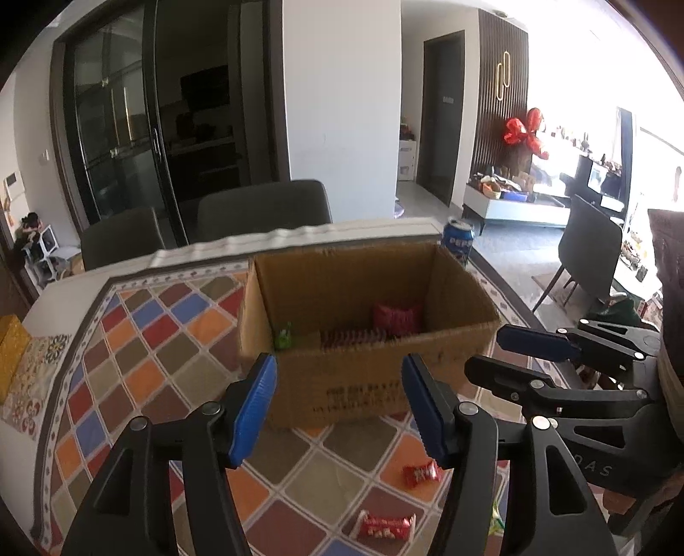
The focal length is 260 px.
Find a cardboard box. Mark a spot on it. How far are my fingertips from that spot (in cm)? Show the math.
Where the fingertips would meet: at (338, 359), depth ~ 13.1 cm
Cardboard box: at (314, 288), depth ~ 32.5 cm
Forward = object depth - fingertip depth = 32.5 - 13.1 = 19.4 cm
Right of the fingertips ~ -2.9 cm
Down from the fingertips ~ -3.8 cm
Distance = sqrt(forward**2 + right**2 + down**2) = sqrt(19.4**2 + (-2.9)**2 + (-3.8)**2) = 20.0 cm
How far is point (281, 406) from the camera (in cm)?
23.0
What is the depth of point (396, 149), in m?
1.277
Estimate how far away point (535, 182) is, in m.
2.056
